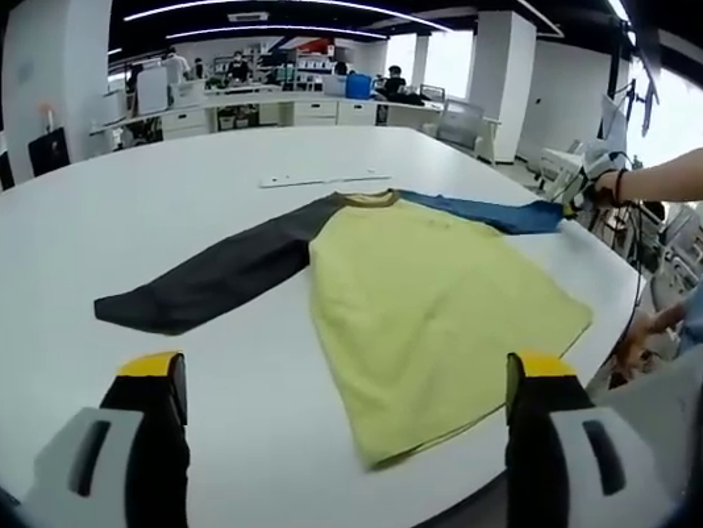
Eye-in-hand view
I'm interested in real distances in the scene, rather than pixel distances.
straight-line distance point column 464, row 21 to point column 390, row 470 = 656 centimetres.
point column 225, row 124 to point column 128, row 345 straight line = 486 centimetres.
point column 464, row 21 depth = 369 centimetres.
